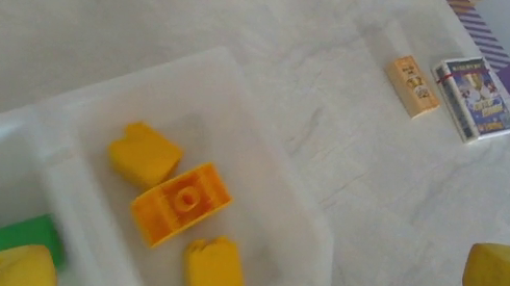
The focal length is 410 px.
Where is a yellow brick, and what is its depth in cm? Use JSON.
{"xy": [215, 283], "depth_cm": 25.2}
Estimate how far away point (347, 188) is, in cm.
34.7
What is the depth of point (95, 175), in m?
0.286
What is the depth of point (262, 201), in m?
0.295
